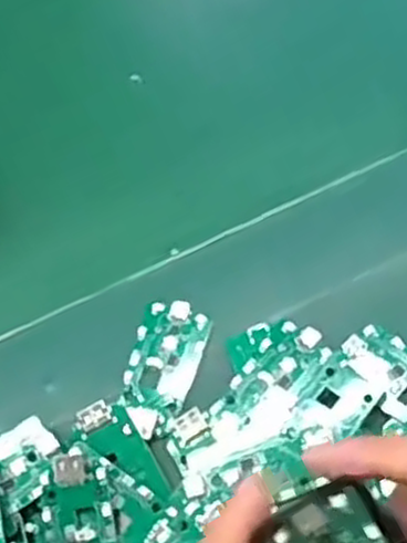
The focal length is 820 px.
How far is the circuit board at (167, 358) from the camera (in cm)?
37.7
